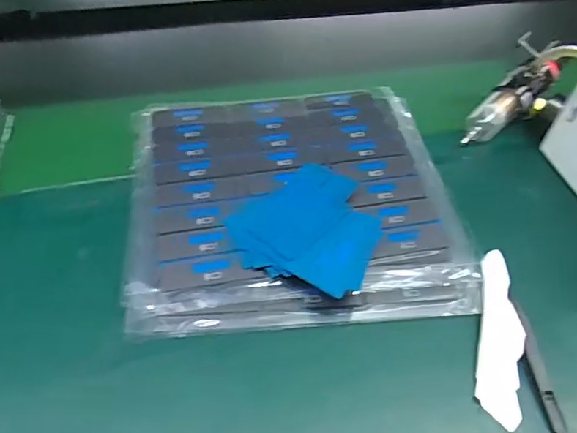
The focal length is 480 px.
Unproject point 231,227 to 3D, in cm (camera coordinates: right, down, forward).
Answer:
(-4.4, 0.8, 37.5)

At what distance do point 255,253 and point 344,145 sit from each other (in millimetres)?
146

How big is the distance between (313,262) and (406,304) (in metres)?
0.077

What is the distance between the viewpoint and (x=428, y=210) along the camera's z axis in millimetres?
396

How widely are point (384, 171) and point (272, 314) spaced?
167 millimetres

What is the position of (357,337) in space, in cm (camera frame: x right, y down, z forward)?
(4.9, 8.5, 33.7)

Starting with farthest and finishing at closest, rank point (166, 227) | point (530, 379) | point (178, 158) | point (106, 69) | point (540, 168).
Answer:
point (106, 69)
point (540, 168)
point (178, 158)
point (166, 227)
point (530, 379)

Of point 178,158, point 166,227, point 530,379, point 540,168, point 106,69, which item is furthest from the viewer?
point 106,69

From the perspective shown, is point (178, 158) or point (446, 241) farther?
point (178, 158)

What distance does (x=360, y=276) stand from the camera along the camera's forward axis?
1.131ft

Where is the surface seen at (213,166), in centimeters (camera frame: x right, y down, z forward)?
(-6.5, -4.3, 41.9)

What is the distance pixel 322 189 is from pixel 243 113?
0.441ft

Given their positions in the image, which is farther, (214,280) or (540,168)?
(540,168)

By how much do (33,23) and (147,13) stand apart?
14.1cm

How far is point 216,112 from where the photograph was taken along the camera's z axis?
1.564 ft

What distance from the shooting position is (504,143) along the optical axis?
49.9 centimetres

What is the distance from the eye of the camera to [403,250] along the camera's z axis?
14.55 inches

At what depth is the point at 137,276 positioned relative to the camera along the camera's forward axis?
34.6 centimetres

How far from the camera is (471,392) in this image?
31.7 cm

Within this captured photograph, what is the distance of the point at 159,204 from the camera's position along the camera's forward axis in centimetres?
39.0

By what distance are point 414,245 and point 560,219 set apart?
6.50 inches

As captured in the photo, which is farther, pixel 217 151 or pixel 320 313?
pixel 217 151

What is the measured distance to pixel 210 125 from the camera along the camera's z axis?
45.4cm
